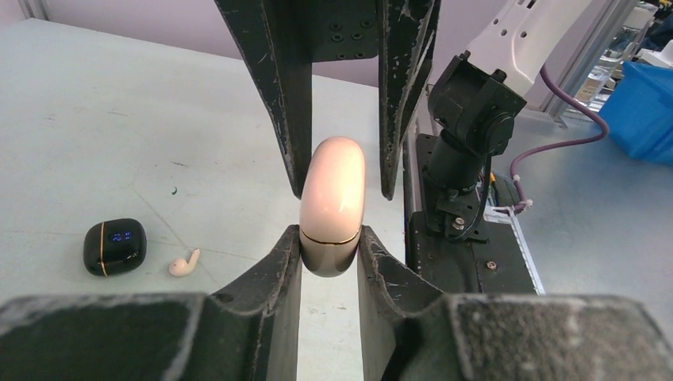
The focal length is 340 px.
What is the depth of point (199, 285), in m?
0.288
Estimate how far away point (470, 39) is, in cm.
62.3
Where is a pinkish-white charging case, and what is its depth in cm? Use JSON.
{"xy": [332, 198], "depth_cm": 11.4}
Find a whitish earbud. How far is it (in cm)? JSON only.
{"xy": [183, 263], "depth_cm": 29.0}
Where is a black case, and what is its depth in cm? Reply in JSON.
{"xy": [115, 246], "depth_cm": 27.8}
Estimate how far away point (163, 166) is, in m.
0.389
